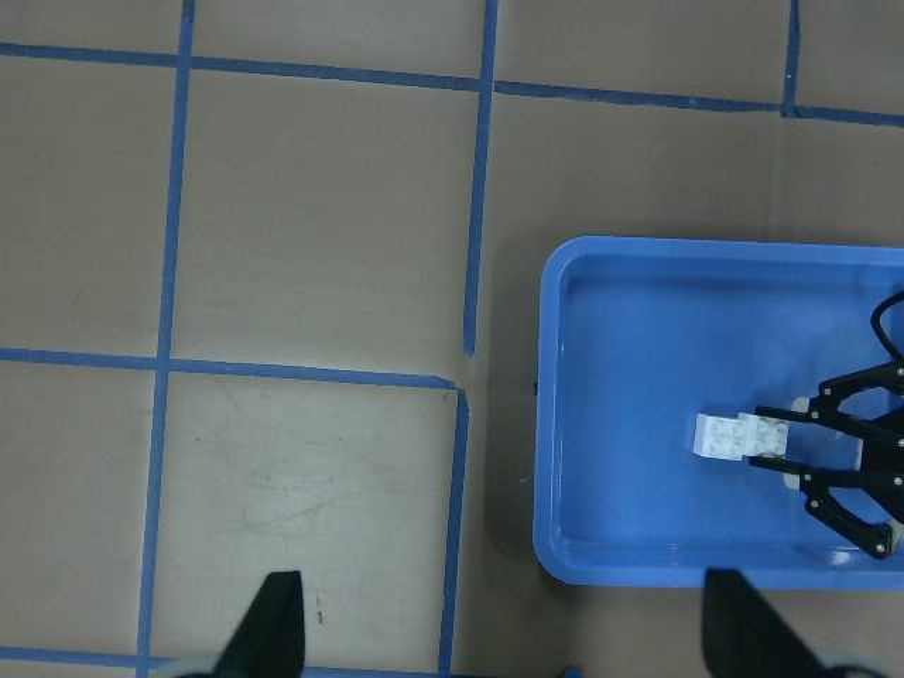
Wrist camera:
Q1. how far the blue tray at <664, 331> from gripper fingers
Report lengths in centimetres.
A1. Something like 40.9cm.

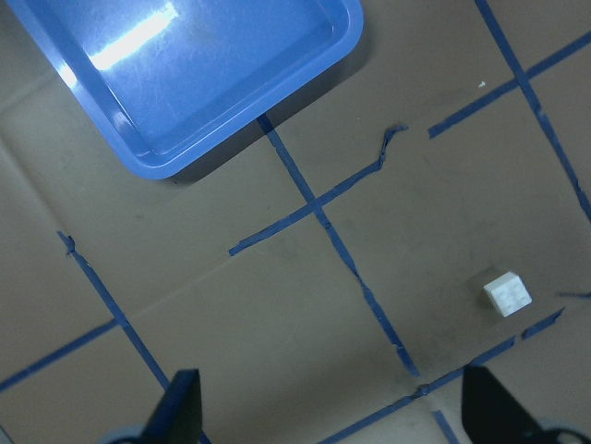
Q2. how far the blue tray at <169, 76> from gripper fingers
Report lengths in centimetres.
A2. Something like 36.1cm.

